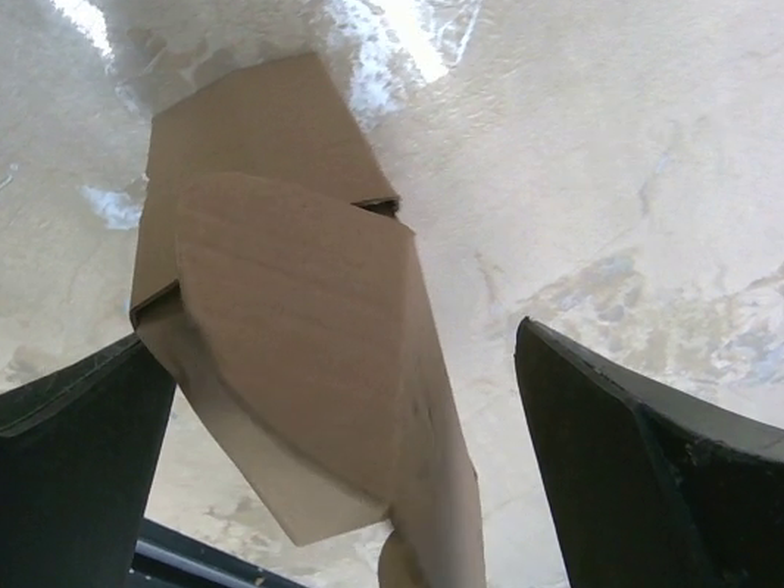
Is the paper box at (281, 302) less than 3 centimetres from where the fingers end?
No.
